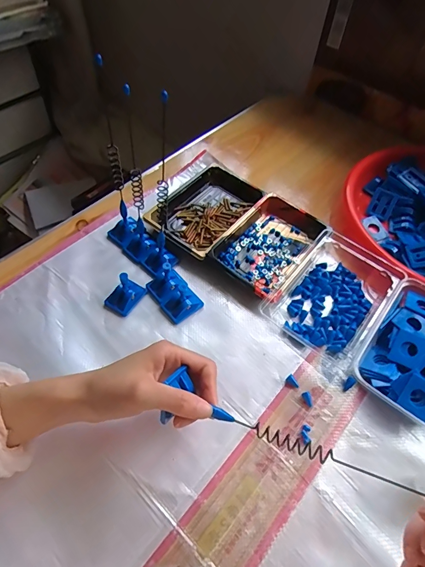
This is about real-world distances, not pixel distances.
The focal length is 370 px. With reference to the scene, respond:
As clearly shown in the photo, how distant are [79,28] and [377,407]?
1176 millimetres

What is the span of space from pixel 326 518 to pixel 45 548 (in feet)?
0.816

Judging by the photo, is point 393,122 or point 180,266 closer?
point 180,266

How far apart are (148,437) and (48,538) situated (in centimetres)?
11.5

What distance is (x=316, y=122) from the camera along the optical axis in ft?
2.321

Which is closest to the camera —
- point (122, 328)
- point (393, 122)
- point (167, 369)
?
point (167, 369)

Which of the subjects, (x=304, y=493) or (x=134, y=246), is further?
(x=134, y=246)

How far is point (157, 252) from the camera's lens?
48.6cm

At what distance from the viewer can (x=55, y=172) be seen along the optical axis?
3.943 ft

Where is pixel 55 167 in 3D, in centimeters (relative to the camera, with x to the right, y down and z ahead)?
(-50.8, -37.4, 119.5)

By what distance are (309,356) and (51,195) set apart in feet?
3.354

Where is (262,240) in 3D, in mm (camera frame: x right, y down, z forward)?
(72, -61, 526)

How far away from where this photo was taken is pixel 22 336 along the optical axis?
16.20 inches

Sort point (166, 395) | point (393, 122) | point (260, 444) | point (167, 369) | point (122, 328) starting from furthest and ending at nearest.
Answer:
point (393, 122) > point (122, 328) > point (260, 444) > point (167, 369) > point (166, 395)

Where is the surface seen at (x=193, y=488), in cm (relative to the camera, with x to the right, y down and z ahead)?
(-1.8, 19.3, 34.8)

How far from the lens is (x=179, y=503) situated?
13.36 inches

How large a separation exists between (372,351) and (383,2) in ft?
1.875

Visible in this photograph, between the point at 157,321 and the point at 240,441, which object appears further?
the point at 157,321

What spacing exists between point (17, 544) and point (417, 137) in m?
0.827

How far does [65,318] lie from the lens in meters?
0.435

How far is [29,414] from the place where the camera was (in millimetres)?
314

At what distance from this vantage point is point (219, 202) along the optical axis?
56.2 cm

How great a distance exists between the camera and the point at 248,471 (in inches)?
14.07
